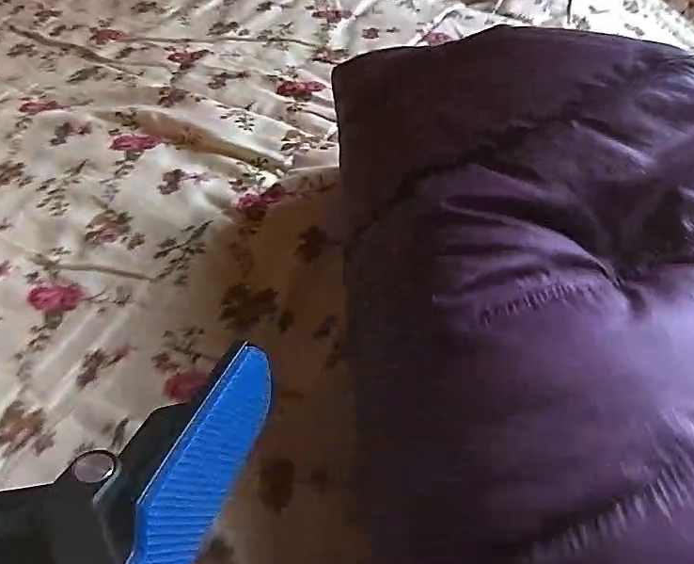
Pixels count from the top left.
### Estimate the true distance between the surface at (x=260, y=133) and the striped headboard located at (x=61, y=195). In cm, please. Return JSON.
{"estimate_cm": null}

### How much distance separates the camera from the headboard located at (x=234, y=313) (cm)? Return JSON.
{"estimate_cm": null}

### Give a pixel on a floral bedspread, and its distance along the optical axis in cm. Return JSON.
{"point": [51, 165], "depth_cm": 30.9}

